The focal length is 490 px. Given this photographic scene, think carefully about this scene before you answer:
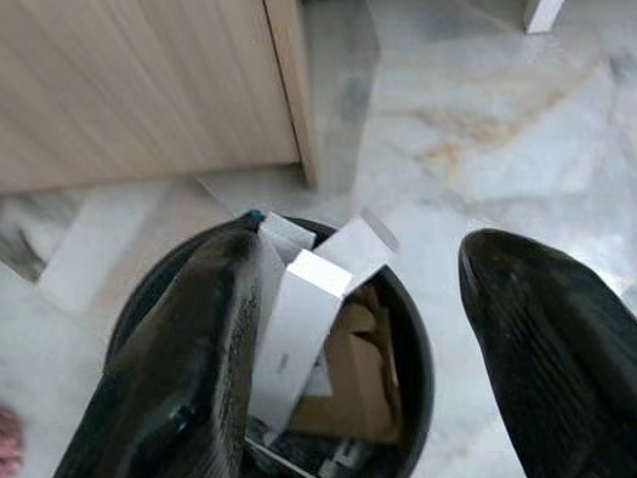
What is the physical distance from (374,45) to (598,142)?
39.4 centimetres

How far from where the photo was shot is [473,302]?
0.096 metres

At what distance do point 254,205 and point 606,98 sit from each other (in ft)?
1.921

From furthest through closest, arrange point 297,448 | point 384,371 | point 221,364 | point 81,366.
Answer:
point 81,366, point 297,448, point 384,371, point 221,364

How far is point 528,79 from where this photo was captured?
82.5 cm

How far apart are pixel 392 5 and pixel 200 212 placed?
20.09 inches

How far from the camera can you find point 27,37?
438 millimetres

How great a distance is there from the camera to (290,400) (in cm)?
54.0

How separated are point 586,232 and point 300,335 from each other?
0.494m

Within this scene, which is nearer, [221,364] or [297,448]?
[221,364]

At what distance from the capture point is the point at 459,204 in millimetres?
757

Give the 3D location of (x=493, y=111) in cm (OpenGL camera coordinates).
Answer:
(28.2, 20.7, -80.9)

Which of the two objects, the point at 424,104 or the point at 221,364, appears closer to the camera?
the point at 221,364

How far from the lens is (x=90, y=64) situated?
0.478 meters

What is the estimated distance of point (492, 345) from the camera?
0.292ft

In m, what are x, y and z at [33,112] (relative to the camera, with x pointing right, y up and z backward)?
(-0.326, 0.145, -0.542)

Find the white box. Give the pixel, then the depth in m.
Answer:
(297,329), 0.459 m

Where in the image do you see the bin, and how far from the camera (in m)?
[411,333], 0.432 m

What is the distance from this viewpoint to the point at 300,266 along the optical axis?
41.6 centimetres
